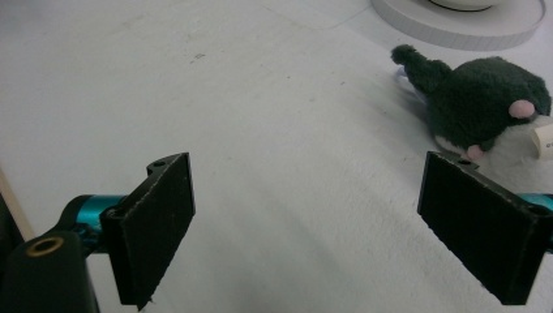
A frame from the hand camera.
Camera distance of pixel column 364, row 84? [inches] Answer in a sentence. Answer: Measured from the camera, pixel column 364, row 84 is 9.1 inches away.
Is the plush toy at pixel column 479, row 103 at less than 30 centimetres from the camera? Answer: yes
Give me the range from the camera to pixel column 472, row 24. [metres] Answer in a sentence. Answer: The range from the camera to pixel column 472, row 24 is 0.262 metres.
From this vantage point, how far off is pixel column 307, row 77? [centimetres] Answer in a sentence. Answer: The depth of pixel column 307, row 77 is 23.5 centimetres.
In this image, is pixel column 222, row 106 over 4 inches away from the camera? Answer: yes
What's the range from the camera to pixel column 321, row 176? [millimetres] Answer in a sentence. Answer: Measured from the camera, pixel column 321, row 176 is 181 millimetres away.
